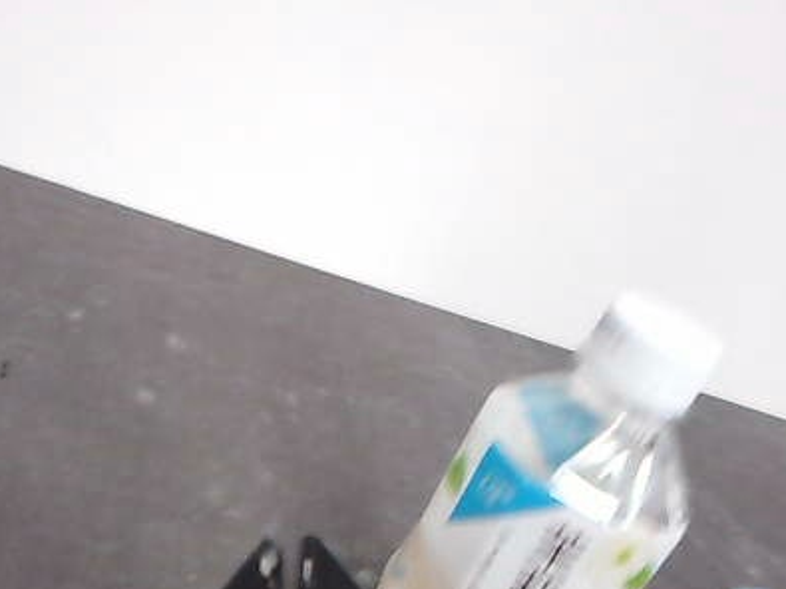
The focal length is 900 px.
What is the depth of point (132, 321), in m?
0.577
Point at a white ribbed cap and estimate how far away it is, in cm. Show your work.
Position in the image: (645, 349)
Edge pixels: (598, 322), (700, 387)
Span in the image = sqrt((700 - 598)^2 + (387 - 322)^2) = 121 px
True span ≈ 2.9 cm
Distance from the camera = focal length * true span / span in the image = 900 * 2.9 / 121 = 21.6 cm
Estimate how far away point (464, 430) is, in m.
0.627
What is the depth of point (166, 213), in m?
0.744
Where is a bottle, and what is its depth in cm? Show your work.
Position in the image: (558, 512)
Edge pixels: (467, 432), (657, 570)
Span in the image = sqrt((657 - 467)^2 + (570 - 432)^2) = 235 px
True span ≈ 6.0 cm
Distance from the camera = focal length * true span / span in the image = 900 * 6.0 / 235 = 23.0 cm
